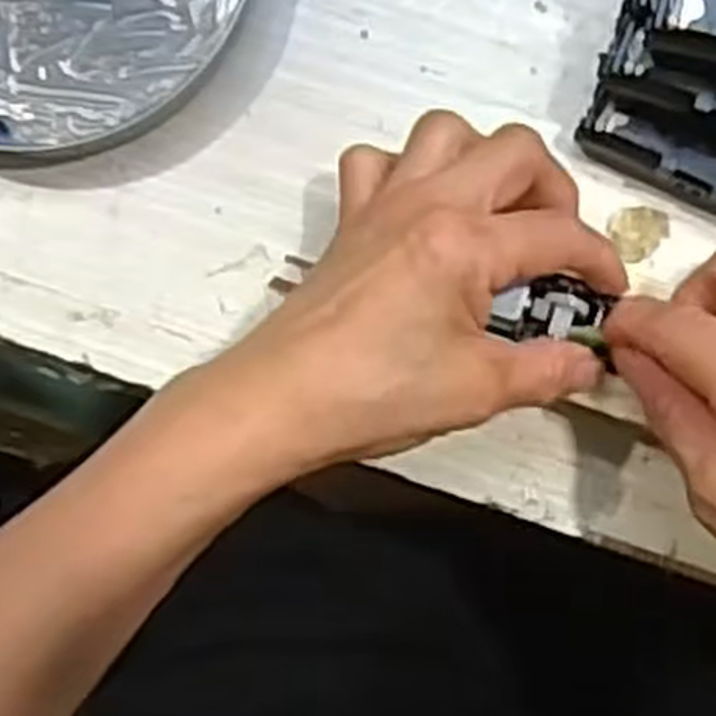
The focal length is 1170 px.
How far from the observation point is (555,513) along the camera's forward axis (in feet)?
1.23

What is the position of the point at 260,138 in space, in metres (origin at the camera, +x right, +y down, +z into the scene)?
(-0.033, -0.075, 0.397)

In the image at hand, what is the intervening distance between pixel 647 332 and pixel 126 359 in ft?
0.56

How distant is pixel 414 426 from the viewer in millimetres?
307

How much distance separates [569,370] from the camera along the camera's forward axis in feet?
1.12

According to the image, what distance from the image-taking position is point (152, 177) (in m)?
0.40

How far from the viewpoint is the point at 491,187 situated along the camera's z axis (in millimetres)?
329

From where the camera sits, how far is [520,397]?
326 mm

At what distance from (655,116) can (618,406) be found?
9.4 cm

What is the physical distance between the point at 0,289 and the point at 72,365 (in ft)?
0.12

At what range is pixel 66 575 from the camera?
305 mm

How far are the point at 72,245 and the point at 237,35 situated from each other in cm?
9.2

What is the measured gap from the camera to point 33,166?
1.305 feet

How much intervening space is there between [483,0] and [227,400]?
0.18 metres

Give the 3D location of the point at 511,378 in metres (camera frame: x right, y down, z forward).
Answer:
(0.042, 0.005, 0.322)

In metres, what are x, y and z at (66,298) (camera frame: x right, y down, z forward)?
(-0.098, -0.020, 0.393)

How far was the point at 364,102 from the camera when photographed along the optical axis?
15.57 inches

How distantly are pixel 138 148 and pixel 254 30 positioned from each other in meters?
0.06
